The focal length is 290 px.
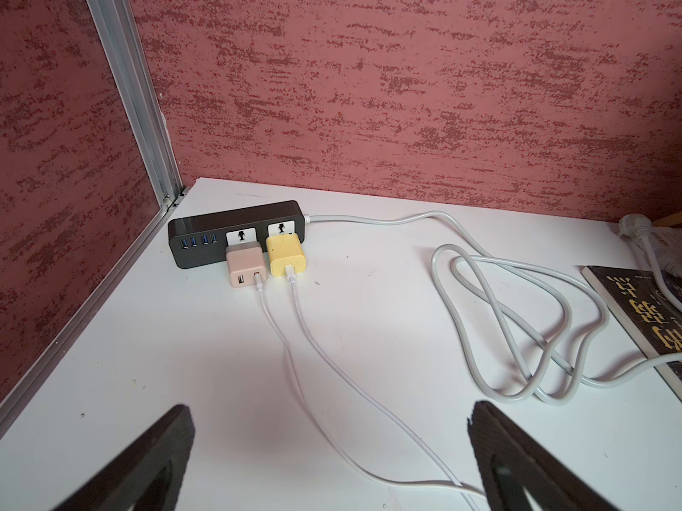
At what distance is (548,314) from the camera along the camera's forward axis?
1.155ft

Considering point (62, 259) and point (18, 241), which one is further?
point (62, 259)

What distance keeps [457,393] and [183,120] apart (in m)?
0.495

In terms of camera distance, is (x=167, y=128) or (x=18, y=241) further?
(x=167, y=128)

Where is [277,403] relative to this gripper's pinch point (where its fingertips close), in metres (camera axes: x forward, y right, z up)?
(0.153, -0.053, -0.070)

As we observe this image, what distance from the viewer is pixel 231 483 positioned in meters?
0.207

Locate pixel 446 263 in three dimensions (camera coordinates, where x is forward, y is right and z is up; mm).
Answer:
(395, 143, -10)

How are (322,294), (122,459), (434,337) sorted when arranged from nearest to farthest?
(122,459), (434,337), (322,294)

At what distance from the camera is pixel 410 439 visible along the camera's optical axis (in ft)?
0.790

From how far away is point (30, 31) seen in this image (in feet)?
0.848

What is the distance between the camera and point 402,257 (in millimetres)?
396

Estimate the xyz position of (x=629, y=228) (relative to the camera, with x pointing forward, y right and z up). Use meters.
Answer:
(0.458, 0.445, 0.039)

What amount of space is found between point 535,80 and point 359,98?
22.7 cm

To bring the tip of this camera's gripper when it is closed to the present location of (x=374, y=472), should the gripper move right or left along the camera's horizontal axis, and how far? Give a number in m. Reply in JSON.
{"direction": "right", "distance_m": 0.028}

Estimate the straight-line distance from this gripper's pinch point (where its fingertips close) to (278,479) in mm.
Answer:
163

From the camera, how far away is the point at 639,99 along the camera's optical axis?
388 millimetres

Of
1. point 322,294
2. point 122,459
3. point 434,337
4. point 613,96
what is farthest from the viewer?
point 613,96

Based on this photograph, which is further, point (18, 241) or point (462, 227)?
point (462, 227)

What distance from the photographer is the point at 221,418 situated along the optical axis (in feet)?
0.771

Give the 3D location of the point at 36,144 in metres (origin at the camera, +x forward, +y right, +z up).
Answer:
(0.274, -0.303, 0.103)

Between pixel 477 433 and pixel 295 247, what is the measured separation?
28.2cm

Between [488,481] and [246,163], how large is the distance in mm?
478

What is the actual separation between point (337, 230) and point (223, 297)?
18.2 centimetres

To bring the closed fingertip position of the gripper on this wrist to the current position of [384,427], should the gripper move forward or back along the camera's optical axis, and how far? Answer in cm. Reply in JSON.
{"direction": "forward", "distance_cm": 14.9}

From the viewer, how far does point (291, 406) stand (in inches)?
9.74

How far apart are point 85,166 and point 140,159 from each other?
0.104 m

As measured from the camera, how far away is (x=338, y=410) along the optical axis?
0.250 m
